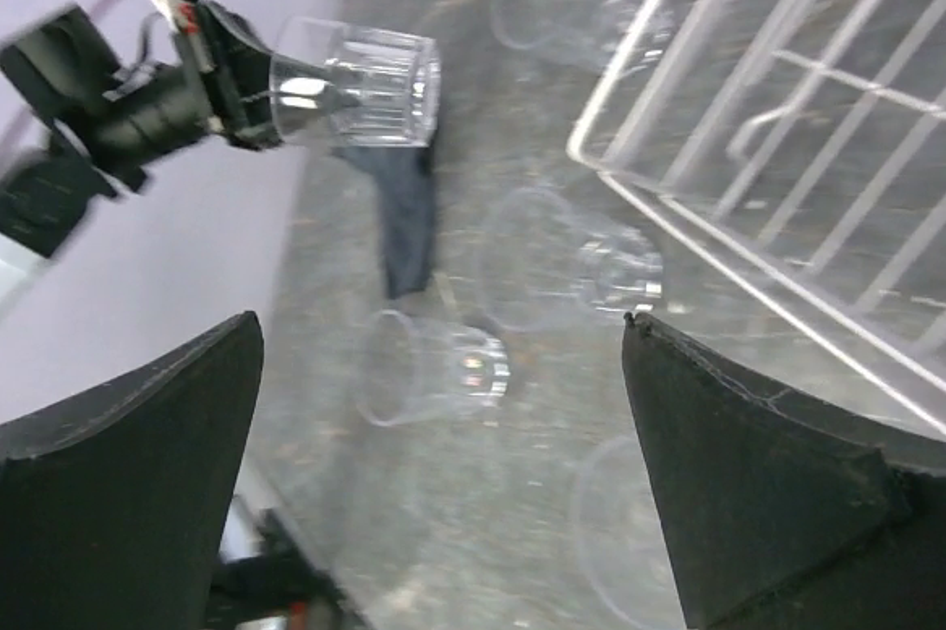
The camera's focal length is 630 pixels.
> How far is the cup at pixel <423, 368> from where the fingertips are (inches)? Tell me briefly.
The fingertips are 17 inches from the cup at pixel <423, 368>.
